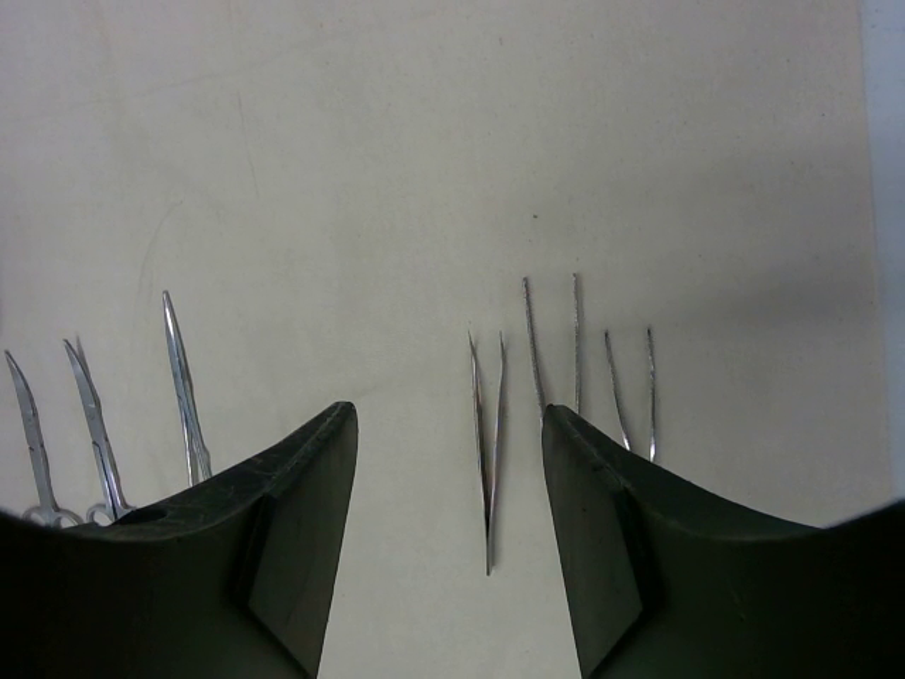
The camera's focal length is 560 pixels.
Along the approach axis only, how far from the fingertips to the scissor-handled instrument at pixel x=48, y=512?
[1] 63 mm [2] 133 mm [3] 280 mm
1
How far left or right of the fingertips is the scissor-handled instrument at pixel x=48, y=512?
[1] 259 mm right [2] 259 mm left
2
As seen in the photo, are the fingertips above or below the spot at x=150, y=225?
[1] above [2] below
2
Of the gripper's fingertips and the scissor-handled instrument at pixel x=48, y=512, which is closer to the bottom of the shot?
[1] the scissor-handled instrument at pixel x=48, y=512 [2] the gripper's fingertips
1
